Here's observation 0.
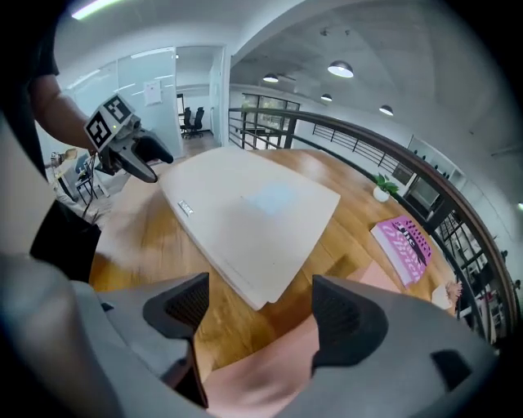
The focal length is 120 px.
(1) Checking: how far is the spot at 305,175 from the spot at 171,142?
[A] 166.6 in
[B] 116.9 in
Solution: B
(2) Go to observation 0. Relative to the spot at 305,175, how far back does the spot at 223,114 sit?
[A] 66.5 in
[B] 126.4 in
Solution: A
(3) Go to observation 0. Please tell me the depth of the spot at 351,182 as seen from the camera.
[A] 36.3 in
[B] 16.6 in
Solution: B
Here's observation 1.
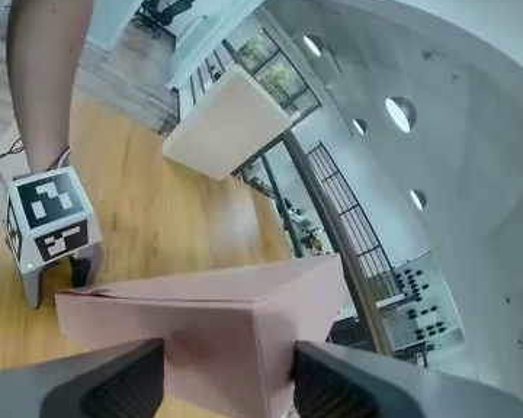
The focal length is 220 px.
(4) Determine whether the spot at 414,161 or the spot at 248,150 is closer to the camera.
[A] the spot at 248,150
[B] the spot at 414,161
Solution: A
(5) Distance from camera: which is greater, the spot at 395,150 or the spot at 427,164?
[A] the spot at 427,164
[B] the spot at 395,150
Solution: B
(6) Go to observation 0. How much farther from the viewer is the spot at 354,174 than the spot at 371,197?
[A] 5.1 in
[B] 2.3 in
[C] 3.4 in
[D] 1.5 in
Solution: A
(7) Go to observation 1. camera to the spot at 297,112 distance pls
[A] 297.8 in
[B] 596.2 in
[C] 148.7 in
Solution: A
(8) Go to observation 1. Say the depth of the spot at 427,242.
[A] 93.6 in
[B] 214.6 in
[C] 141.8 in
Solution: B
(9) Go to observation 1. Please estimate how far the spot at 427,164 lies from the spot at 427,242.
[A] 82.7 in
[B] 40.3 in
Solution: A
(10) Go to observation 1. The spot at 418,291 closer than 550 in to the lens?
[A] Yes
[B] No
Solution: A
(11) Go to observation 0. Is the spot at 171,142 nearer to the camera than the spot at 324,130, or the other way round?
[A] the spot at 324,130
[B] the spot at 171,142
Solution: B
